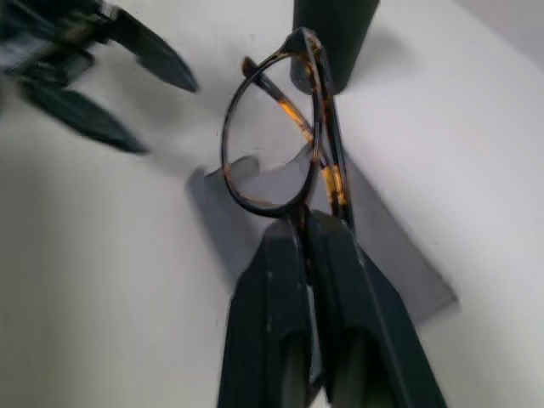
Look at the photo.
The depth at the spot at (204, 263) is 21.7 cm.
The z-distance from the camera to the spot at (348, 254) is 7.0 cm.
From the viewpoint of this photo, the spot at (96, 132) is 18.1 cm away.
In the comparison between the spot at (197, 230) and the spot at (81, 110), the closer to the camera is the spot at (81, 110).
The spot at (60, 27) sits 19.0 cm from the camera.
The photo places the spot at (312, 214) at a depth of 9.0 cm.
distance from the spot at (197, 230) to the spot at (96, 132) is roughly 8.8 cm
